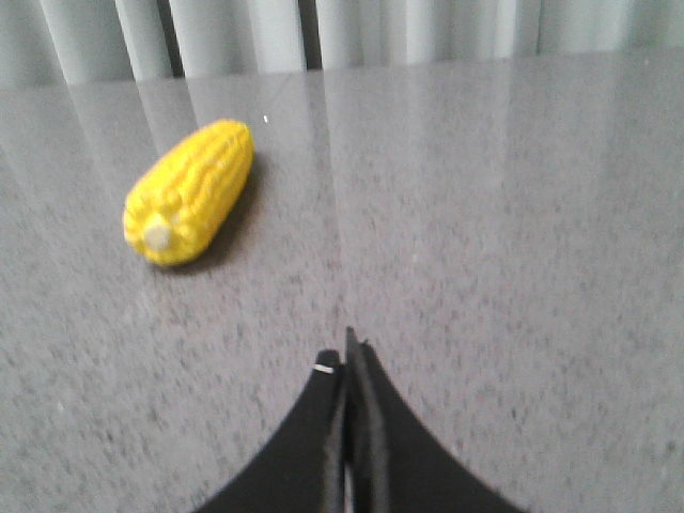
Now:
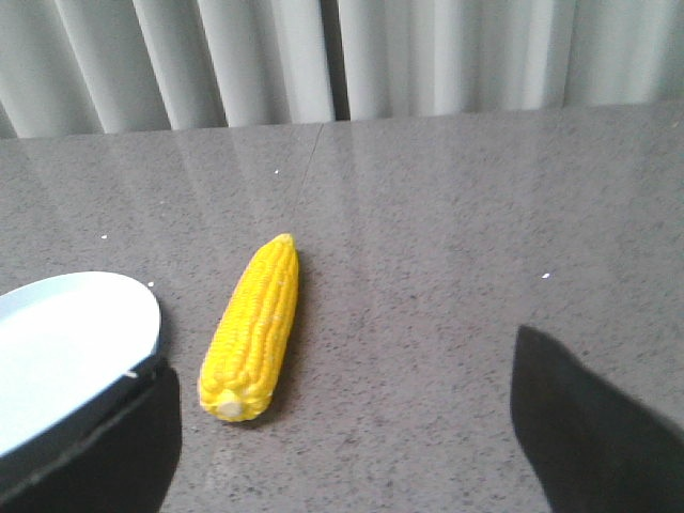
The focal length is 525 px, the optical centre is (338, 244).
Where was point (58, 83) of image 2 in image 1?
[21, 33]
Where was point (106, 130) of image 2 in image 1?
[68, 83]
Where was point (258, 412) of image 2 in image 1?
[191, 248]
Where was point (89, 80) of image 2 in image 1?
[52, 24]
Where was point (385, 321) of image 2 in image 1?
[343, 195]
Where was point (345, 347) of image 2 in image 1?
[298, 214]
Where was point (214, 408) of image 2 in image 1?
[140, 241]
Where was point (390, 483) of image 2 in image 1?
[336, 308]
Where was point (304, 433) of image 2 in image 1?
[243, 275]
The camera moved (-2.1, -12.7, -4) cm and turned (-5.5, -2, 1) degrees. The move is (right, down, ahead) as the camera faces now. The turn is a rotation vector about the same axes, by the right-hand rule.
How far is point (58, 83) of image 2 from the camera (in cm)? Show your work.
Same point in image 1: (21, 33)
Lens distortion: small
Corrected for the turn = (21, 33) rotated by (5.5, 2, -1) degrees = (28, -17)
Disparity in y = -17 - 83 = -100 px
Pixels from centre = -17 - 244 = -261 px
Depth = (focal length * move down - pixels from centre * move ahead) / disparity = (525 * (-12.7) - (-261) * (-4)) / (-100) = (-6667.5 - 1044) / (-100) = -7711.5 / (-100) = 77.1 cm
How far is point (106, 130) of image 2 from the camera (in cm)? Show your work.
Same point in image 1: (68, 83)
Lens distortion: small
Corrected for the turn = (68, 83) rotated by (5.5, 2, -1) degrees = (79, 34)
Disparity in y = 34 - 130 = -96 px
Pixels from centre = 34 - 244 = -210 px
Depth = (focal length * move down - pixels from centre * move ahead) / disparity = (525 * (-12.7) - (-210) * (-4)) / (-96) = (-6667.5 - 840) / (-96) = -7507.5 / (-96) = 78.2 cm
